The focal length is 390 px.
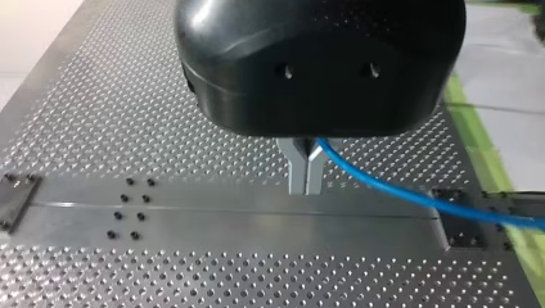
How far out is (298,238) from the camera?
524 mm

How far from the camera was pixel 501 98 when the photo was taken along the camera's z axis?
0.76m

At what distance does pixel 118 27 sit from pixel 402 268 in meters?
0.76

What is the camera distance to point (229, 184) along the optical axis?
580 millimetres

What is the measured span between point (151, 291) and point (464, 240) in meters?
0.41

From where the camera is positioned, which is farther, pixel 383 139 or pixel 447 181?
pixel 383 139

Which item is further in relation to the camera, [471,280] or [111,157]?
[111,157]

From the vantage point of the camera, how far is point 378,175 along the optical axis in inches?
23.86

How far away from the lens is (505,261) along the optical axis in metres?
0.52

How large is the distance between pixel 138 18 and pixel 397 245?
2.450ft

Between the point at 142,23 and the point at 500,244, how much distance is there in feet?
2.68

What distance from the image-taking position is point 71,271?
47.7 centimetres

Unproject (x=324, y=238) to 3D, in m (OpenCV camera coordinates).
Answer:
(0.064, 0.097, 0.526)

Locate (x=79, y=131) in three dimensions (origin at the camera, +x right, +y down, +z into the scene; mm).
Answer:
(-323, -57, 641)

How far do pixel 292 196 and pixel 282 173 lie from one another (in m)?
0.05

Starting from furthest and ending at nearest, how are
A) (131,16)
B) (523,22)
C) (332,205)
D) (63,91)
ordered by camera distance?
(523,22) → (131,16) → (63,91) → (332,205)

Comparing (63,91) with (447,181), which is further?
(63,91)

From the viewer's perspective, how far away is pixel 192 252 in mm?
503

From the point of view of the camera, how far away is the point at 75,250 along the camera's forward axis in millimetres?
496

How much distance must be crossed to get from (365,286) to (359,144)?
0.25 metres

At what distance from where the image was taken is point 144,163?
23.62 inches

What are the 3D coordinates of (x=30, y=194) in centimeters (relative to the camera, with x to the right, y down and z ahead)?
(-34.5, 4.0, 54.9)

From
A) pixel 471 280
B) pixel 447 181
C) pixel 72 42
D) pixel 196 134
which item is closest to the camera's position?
pixel 471 280
